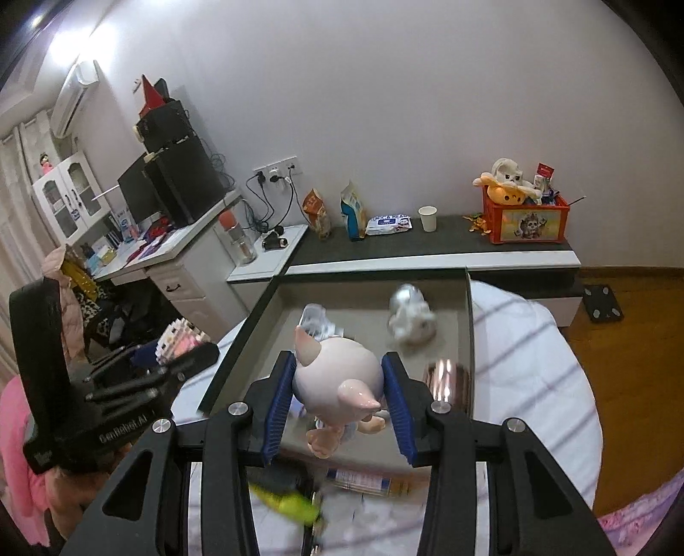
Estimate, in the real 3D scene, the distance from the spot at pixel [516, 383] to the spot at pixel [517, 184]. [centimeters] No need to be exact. Looks like 74 centimeters.
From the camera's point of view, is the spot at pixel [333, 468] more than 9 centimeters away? yep
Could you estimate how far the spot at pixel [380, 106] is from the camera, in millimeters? Approximately 818 millimeters.
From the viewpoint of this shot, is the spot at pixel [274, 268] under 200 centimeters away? yep
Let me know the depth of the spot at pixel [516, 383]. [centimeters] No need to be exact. The camera is 22 centimeters from the spot at pixel [516, 383].
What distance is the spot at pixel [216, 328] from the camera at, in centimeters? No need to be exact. About 120 centimeters from the camera.
